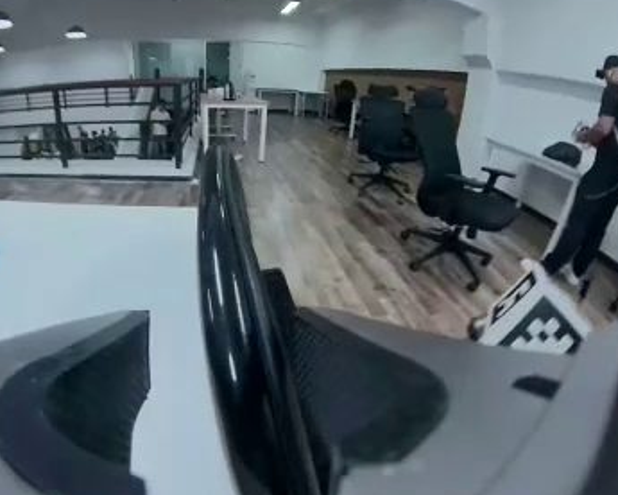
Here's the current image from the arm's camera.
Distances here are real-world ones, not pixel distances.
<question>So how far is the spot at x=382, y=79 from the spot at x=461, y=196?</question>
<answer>about 4.23 meters</answer>
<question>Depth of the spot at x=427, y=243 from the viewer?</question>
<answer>about 2.19 meters</answer>
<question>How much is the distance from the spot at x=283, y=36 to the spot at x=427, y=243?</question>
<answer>about 4.85 meters</answer>
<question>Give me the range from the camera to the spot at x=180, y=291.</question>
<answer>about 0.35 meters</answer>
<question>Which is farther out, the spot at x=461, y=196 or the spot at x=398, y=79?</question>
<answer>the spot at x=398, y=79</answer>
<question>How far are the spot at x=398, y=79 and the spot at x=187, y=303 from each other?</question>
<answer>about 5.45 meters</answer>
